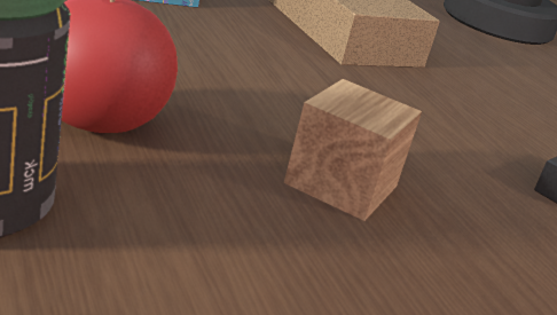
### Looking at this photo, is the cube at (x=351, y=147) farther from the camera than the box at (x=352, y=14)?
no

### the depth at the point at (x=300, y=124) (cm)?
40.5 centimeters

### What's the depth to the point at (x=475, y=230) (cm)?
42.2 centimeters

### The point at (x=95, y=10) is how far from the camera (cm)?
39.2 centimeters

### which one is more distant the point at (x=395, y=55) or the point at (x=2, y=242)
the point at (x=395, y=55)

